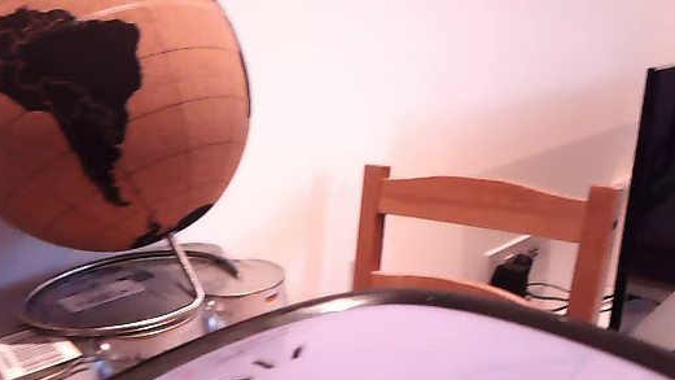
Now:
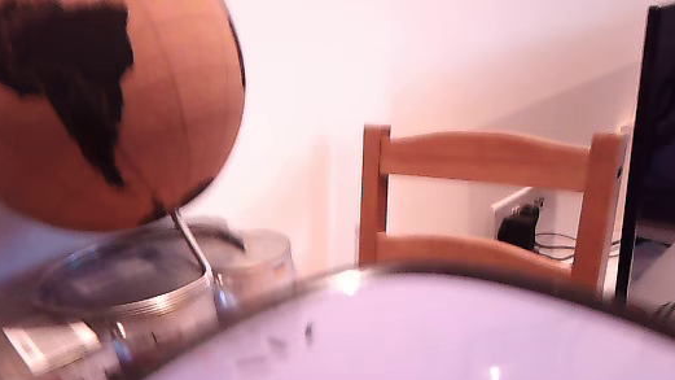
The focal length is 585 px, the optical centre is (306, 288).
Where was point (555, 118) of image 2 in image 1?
[551, 172]
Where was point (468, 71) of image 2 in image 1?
[469, 121]
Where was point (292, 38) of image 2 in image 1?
[299, 75]
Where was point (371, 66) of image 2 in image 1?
[374, 108]
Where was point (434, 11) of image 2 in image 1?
[439, 60]
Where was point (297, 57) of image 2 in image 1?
[302, 94]
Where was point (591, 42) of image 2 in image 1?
[589, 101]
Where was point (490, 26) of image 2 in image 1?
[492, 79]
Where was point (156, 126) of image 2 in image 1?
[158, 147]
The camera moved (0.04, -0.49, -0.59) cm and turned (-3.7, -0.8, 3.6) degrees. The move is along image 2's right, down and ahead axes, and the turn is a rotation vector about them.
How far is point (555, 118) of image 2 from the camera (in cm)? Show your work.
Match in image 1: (551, 172)
Lens distortion: small
With the camera's turn undone = (551, 172) rotated by (3.7, 0.8, -3.6) degrees = (556, 116)
Shift in y = 116 - 118 = -2 px, too small to triangulate
Depth ≈ 124.6 cm
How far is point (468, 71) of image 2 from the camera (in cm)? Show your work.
Match in image 1: (469, 121)
Lens distortion: small
With the camera's turn undone = (469, 121) rotated by (3.7, 0.8, -3.6) degrees = (469, 68)
Shift in y = 68 - 71 = -3 px, too small to triangulate
Depth ≈ 100.2 cm
